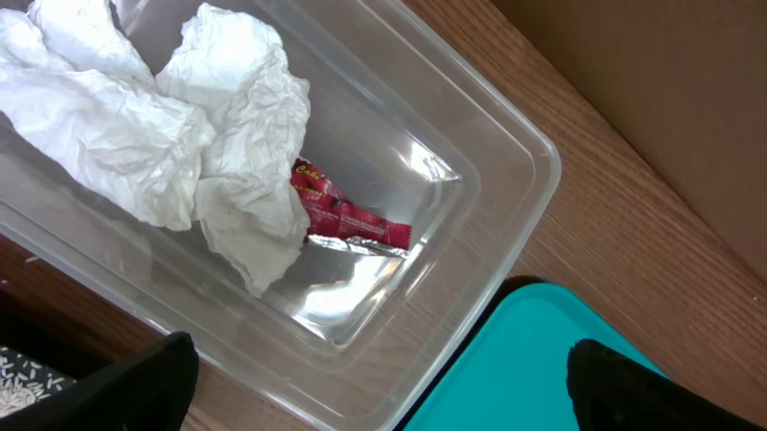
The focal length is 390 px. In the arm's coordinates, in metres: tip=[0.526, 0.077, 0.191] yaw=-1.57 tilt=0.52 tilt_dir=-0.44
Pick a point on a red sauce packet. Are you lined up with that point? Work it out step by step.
Red sauce packet: at (342, 222)
Going straight down, the gripper lands at: (319, 265)
Error right in the image ≈ 0.011 m
Error up in the image ≈ 0.032 m
Image right, in the arm's axes = (cos(yaw), sin(yaw)) = (cos(-1.57), sin(-1.57)) = (0.001, -1.000)
Image up, in the arm's axes = (-sin(yaw), cos(yaw)) = (1.000, 0.001)
Move = error right × image right + error up × image up = 0.011 × (0.001, -1.000) + 0.032 × (1.000, 0.001) = (0.032, -0.011) m
Target = tip + move = (0.526, 0.077) + (0.032, -0.011) = (0.558, 0.066) m
Length of the move = √(0.032² + (-0.011)²) = 0.034 m
Lined up (within 0.02 m)? 0.034 ≥ 0.02, so no
